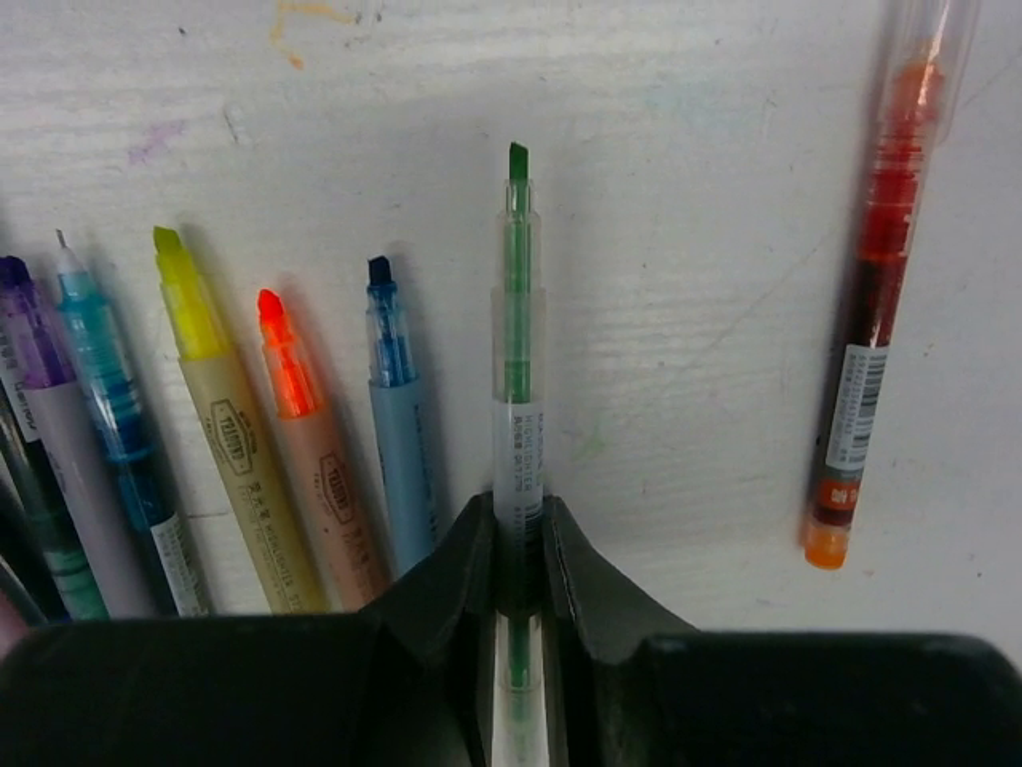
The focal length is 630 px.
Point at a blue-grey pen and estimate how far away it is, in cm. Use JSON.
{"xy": [395, 387], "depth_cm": 12.9}
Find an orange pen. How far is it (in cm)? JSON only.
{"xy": [321, 478], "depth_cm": 13.6}
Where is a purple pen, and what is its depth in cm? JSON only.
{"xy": [51, 387], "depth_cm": 12.5}
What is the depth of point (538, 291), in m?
0.130
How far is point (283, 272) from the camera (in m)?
0.127
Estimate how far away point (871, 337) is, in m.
0.131
